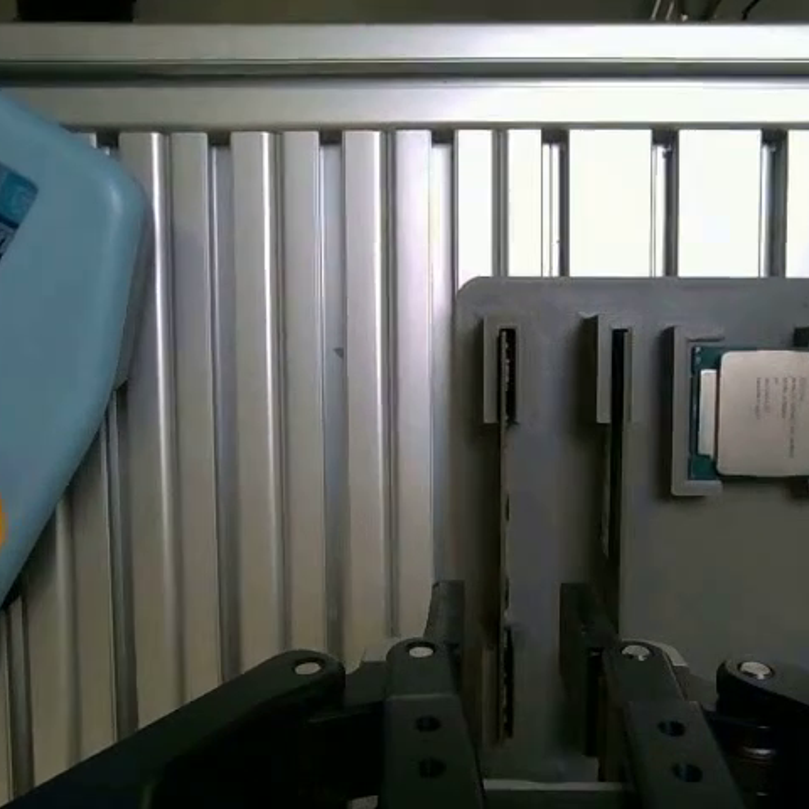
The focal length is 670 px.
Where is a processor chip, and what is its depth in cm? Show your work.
Pixel: (772, 425)
Endpoints: (773, 351), (773, 476)
Size in the image = 476 - 351 = 125 px
Actual size ≈ 4.2 cm
Distance = focal length × actual size / size in the image = 670 × 4.2 / 125 = 22.5 cm
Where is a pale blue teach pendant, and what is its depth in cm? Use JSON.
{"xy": [31, 218], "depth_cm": 20.2}
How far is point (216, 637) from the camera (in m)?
0.244
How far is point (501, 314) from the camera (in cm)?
23.1
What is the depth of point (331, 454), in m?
0.244
